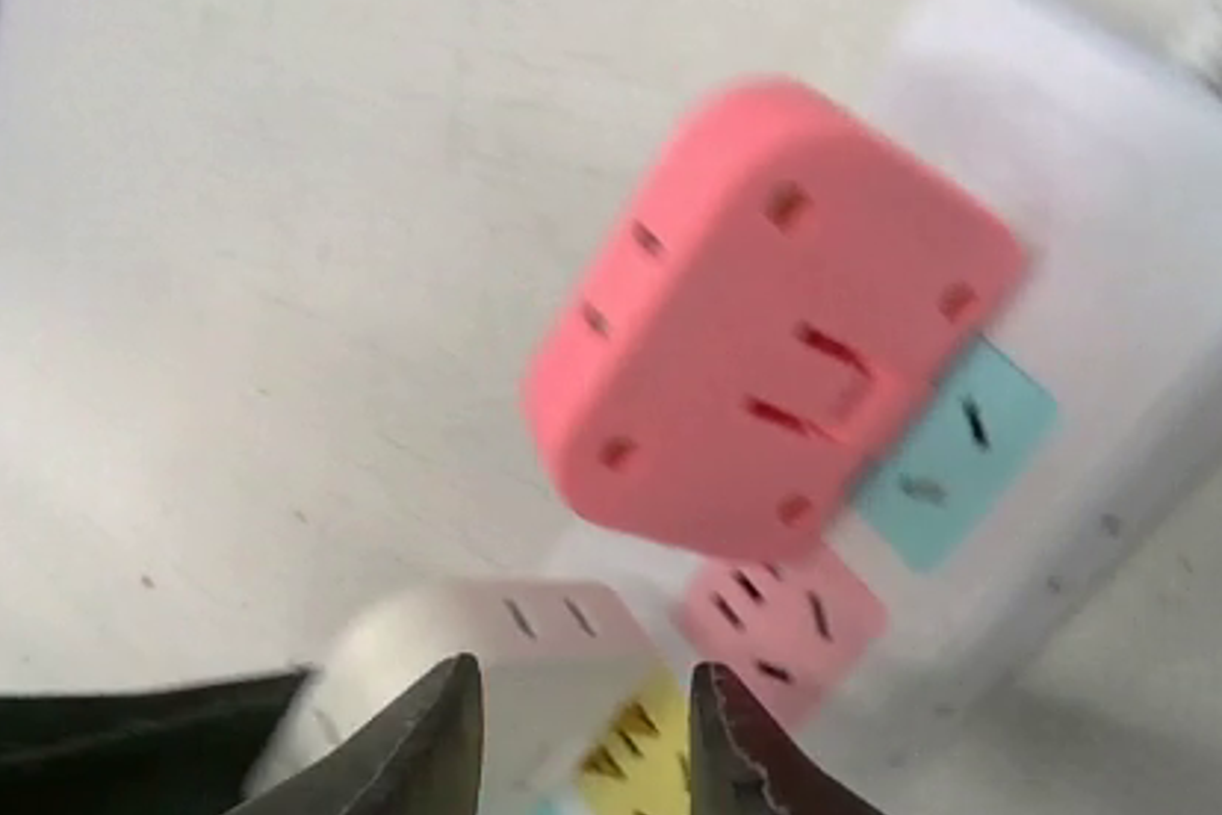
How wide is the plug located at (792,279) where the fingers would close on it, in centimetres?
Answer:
6.3 centimetres
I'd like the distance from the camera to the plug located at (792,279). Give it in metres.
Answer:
0.152 metres
